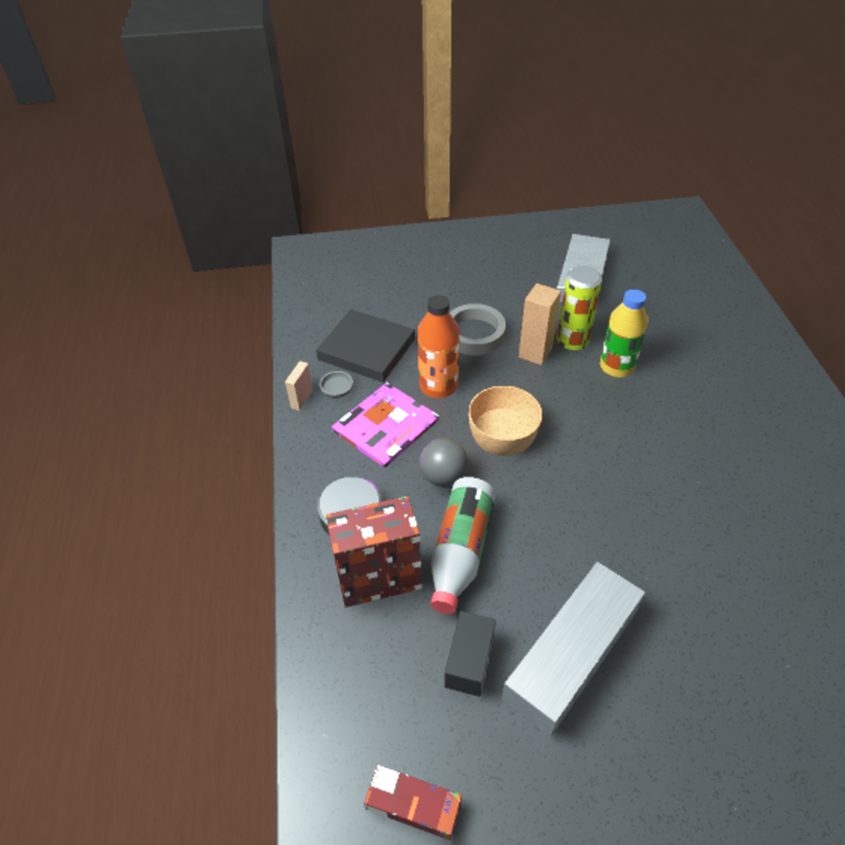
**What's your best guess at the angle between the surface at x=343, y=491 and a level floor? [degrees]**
0

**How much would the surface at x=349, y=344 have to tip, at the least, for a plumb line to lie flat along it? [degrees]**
90

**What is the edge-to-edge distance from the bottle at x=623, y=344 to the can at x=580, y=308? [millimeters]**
31

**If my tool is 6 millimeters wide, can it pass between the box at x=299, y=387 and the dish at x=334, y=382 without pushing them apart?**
Yes.

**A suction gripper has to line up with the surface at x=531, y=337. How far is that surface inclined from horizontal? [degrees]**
90

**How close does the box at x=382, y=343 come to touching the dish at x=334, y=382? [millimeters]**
15

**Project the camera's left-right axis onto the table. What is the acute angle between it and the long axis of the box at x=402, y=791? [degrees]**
18

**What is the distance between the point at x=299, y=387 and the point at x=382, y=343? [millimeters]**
163

